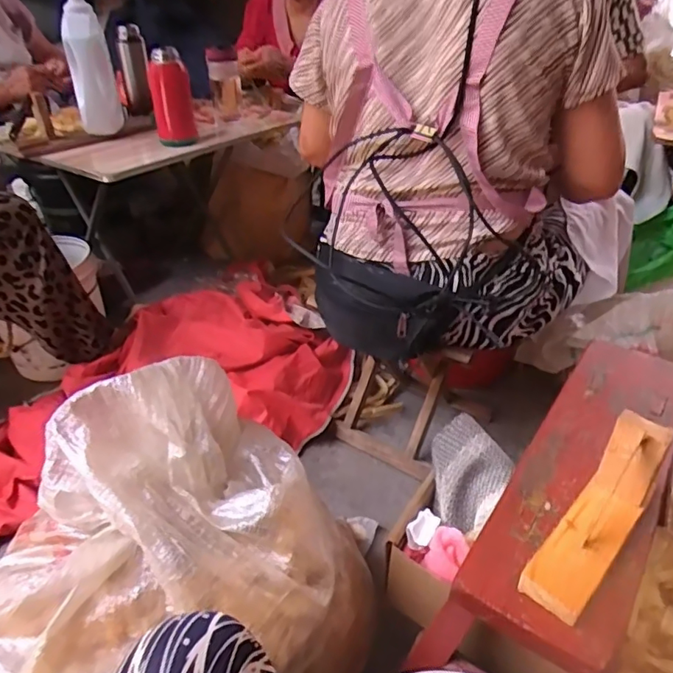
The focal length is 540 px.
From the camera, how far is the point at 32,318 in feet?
3.240

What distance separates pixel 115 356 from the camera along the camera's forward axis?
114.0 centimetres

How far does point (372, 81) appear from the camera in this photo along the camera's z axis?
2.339 feet

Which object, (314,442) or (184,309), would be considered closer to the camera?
(314,442)

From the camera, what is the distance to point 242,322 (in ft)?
3.738

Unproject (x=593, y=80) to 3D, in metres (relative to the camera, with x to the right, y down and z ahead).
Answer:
(0.320, -0.318, 0.672)

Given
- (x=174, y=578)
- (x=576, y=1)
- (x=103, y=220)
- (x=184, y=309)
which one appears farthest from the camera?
(x=103, y=220)

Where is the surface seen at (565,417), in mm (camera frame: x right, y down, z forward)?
(234, 82, 552)

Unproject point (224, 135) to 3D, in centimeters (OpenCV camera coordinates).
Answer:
(-25.2, -45.1, 121.6)

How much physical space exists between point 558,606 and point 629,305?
656mm

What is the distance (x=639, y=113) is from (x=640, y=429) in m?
1.234

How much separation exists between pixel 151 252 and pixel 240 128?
0.651 m

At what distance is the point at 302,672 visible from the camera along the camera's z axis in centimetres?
51.3

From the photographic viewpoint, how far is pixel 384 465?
3.404 feet

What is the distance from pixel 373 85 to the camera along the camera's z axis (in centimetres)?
71.4

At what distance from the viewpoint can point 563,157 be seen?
2.456ft

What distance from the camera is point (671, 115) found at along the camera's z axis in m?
1.202

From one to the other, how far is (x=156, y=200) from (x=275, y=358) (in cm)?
81.7

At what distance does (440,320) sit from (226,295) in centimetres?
60.7

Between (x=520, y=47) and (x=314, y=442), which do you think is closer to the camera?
(x=520, y=47)

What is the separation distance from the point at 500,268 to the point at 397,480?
454 millimetres

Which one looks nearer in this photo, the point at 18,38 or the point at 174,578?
the point at 174,578

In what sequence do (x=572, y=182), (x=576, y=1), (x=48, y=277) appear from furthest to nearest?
(x=48, y=277)
(x=572, y=182)
(x=576, y=1)
